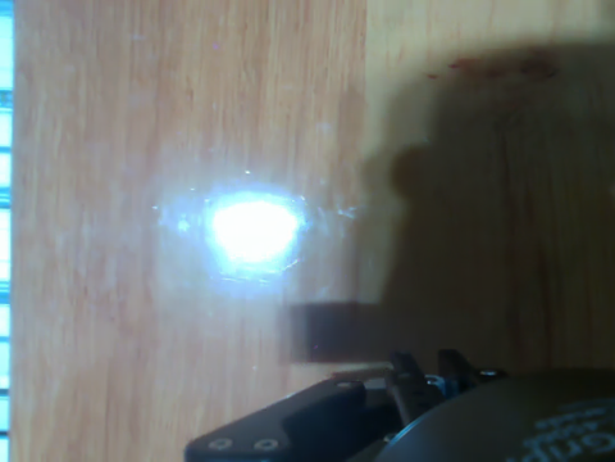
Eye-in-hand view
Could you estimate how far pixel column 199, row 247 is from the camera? 27.7 cm
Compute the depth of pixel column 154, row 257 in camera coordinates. 27.7 cm
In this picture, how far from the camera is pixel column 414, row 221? 27.6 cm
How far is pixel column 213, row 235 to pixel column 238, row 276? 2.3 cm
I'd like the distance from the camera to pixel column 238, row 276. 27.8 cm
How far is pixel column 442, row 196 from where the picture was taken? 27.6 cm
